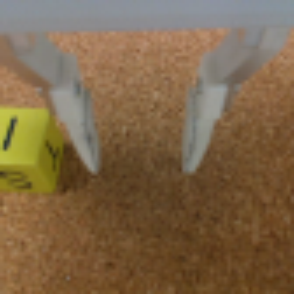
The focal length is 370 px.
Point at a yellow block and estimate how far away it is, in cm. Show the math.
Location: (29, 141)
Opposite edges: (31, 110), (31, 190)
Apparent size = 190 - 110 = 80 px
Physical size ≈ 4.3 cm
Depth = focal length * physical size / apparent size = 370 * 4.3 / 80 = 19.9 cm
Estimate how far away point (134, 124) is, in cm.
23.2
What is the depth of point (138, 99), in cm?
24.1
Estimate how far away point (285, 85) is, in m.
0.244
